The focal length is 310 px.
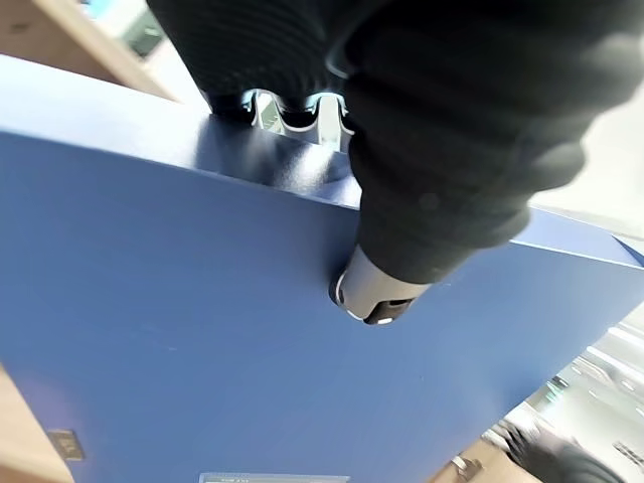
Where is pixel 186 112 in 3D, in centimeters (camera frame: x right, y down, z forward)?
(-4.7, -4.9, 10.5)

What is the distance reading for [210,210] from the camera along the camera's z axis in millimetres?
88

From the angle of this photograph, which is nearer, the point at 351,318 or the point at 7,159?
the point at 7,159

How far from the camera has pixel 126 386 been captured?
0.14m

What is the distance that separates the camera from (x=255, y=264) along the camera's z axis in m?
0.10

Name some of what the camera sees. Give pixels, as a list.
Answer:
- blue cover [201, 353]

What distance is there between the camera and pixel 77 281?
96mm

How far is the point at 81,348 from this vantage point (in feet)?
0.39

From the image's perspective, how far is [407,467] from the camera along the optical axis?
255 mm

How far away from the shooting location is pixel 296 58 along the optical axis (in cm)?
6.5

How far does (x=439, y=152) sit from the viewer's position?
50 millimetres

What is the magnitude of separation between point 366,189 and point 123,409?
168 mm

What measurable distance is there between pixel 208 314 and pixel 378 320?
6.1 cm

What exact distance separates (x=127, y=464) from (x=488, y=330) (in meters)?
0.23

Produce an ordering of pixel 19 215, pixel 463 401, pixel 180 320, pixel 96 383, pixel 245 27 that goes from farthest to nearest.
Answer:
pixel 463 401
pixel 96 383
pixel 180 320
pixel 19 215
pixel 245 27

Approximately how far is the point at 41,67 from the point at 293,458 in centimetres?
23.4

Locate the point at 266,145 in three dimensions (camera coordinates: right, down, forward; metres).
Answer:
(-0.021, -0.038, 0.106)

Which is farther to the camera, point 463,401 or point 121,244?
point 463,401
